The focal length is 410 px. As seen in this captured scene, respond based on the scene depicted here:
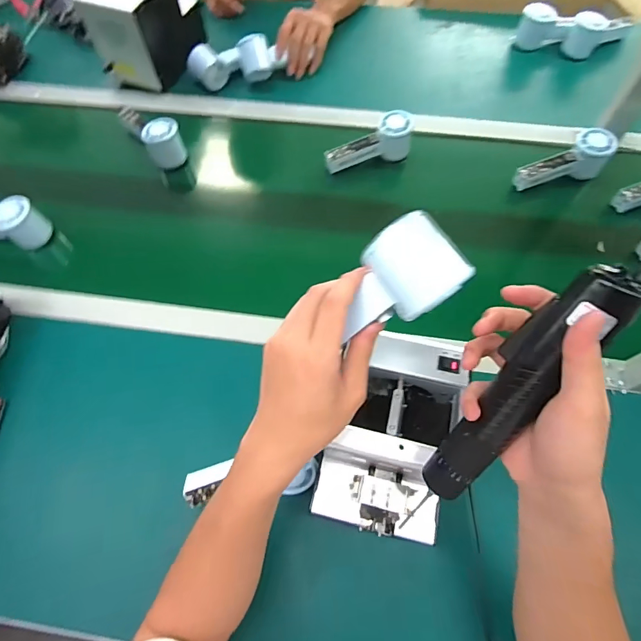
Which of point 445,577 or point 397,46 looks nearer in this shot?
point 445,577

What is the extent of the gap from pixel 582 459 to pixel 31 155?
56.49 inches

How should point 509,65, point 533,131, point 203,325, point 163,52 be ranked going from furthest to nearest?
point 509,65 → point 163,52 → point 533,131 → point 203,325

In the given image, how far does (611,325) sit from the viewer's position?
9.31 inches

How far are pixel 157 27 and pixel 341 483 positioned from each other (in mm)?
812

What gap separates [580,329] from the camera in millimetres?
229

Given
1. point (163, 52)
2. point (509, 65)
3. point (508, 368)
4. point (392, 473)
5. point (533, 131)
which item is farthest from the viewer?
point (509, 65)

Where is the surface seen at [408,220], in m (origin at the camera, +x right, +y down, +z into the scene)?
(0.062, -0.070, 0.285)

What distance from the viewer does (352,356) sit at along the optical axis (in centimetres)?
30.9

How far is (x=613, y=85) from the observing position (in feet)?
2.676

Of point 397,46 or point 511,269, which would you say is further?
point 511,269

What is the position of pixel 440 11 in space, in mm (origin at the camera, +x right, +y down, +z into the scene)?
(264, -681, 903)

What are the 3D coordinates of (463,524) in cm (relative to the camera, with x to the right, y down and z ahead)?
(16.0, 22.9, 46.1)

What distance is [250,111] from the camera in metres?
0.847

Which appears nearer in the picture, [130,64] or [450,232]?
[130,64]

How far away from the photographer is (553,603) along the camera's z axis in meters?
0.320

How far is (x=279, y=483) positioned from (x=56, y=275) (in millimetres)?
609

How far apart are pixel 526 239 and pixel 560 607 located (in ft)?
2.386

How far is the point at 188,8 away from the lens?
780mm

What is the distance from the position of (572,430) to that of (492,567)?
0.912 ft

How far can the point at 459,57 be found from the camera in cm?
79.8

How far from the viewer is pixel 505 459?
299 mm

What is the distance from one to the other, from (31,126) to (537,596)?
1443 millimetres
